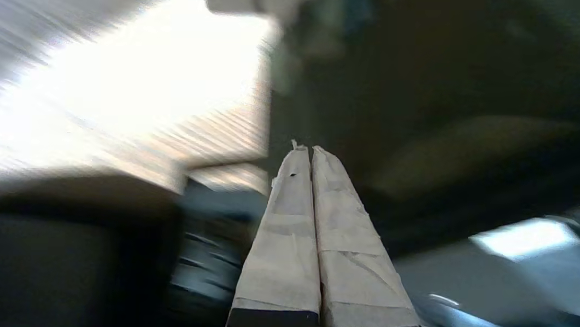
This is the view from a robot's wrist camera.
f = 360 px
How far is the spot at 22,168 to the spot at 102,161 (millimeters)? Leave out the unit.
91
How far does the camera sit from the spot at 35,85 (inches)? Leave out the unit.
11.0
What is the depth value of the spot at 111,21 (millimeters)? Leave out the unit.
242
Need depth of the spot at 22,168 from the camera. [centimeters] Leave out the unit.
36.4
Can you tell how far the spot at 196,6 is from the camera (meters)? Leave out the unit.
0.237
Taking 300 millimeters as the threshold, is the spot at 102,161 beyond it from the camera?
yes
